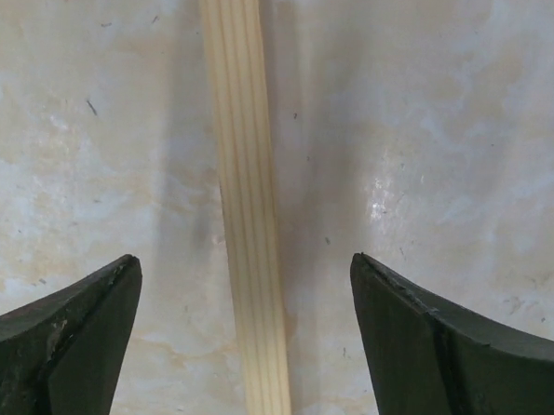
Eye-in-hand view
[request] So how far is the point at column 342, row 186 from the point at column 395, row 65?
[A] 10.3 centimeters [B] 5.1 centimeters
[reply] B
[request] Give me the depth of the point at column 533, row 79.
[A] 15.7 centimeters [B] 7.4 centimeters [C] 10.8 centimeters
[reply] A
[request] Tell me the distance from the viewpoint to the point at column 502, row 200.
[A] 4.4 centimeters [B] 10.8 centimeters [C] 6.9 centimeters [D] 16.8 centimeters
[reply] D
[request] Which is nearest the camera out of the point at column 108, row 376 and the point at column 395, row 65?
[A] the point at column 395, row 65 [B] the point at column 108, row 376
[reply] B
